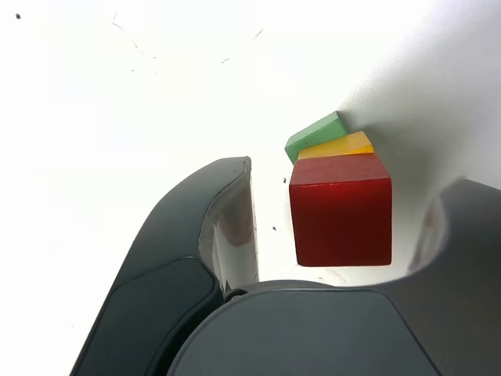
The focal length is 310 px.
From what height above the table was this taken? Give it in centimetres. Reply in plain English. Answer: It's 23.8 cm up.
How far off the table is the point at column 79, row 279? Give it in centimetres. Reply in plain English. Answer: Its height is 0.0 cm.
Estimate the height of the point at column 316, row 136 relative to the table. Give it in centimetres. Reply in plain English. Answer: Its height is 3.8 cm.
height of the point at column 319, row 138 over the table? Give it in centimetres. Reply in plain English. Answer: Its height is 3.8 cm.
